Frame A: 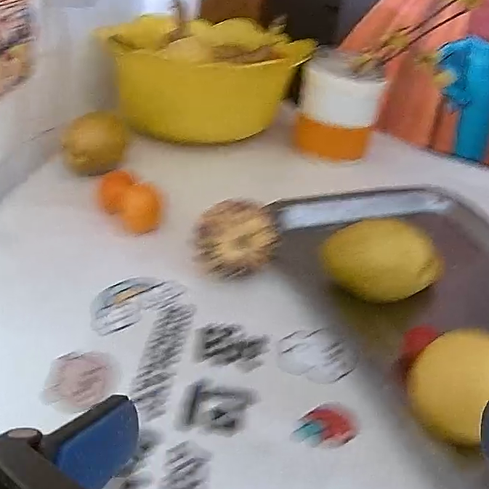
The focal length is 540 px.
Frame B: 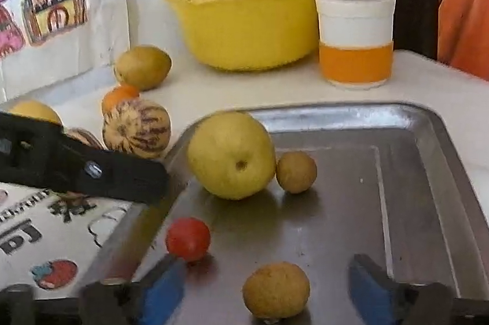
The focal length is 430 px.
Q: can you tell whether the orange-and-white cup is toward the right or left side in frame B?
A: Right.
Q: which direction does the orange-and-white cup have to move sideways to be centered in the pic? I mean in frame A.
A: Left.
